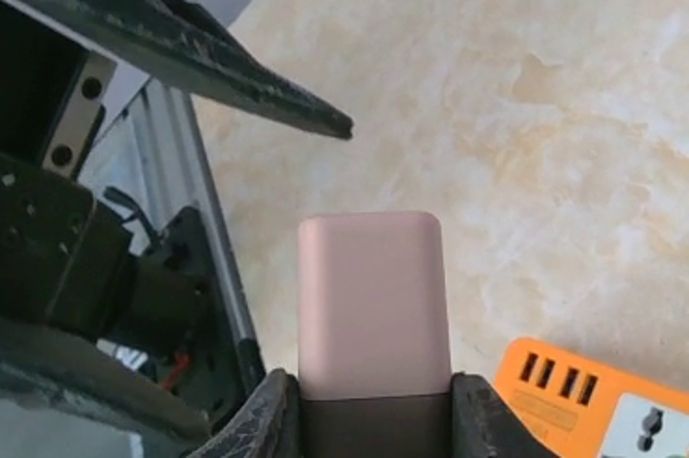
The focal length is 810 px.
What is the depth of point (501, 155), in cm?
44.5
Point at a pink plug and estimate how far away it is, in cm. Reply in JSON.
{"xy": [373, 313], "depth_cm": 13.7}
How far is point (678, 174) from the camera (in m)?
0.369
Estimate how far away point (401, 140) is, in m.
0.507
